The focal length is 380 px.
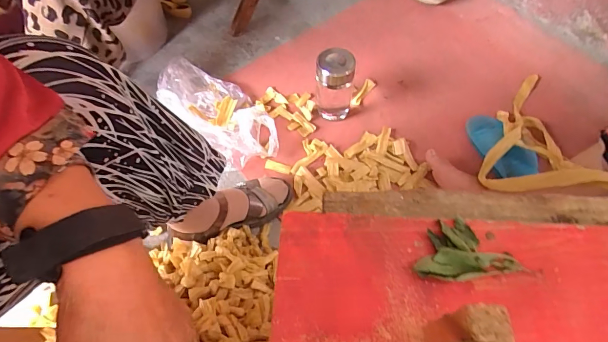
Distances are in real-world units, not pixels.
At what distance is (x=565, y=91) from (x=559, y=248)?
0.79m

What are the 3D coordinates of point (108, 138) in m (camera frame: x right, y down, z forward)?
(-0.182, -0.031, 0.351)

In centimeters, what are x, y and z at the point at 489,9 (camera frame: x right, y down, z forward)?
(50.0, -43.7, 102.2)

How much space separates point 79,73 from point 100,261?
0.18m

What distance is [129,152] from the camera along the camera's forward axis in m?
0.38

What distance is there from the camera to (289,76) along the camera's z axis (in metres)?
0.89

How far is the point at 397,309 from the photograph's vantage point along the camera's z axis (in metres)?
0.23

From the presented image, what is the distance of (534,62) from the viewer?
0.90 m

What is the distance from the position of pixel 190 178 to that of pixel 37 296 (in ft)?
1.31

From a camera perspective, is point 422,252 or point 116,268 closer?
point 116,268

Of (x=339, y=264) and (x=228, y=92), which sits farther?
(x=228, y=92)

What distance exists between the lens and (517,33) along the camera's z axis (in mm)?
963

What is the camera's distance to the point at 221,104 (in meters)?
0.81

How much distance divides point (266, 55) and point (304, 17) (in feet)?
0.68

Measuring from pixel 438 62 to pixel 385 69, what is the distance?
12.7cm

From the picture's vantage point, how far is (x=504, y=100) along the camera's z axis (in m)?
0.85

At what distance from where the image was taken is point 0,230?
0.22 m

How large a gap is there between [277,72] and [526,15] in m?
0.69

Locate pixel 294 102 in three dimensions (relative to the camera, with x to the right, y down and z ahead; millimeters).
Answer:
(-21, -154, 854)

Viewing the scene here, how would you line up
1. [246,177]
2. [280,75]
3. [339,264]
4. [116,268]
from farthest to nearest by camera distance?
[280,75], [246,177], [339,264], [116,268]

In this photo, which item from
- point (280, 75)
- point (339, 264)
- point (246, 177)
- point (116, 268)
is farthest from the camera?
point (280, 75)

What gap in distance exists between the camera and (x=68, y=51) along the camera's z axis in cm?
30.9
